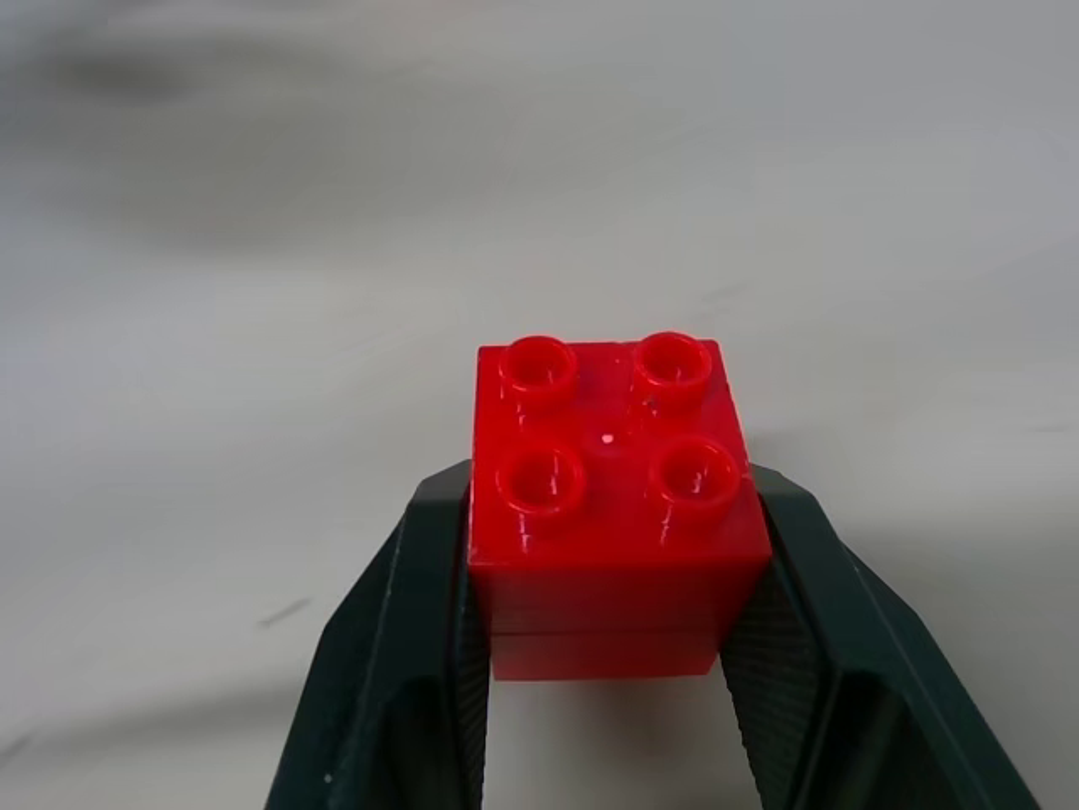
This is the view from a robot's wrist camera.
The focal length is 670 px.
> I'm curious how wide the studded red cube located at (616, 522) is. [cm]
Around 3.0 centimeters, I'd say.
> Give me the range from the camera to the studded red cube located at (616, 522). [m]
Depth: 0.068 meters.
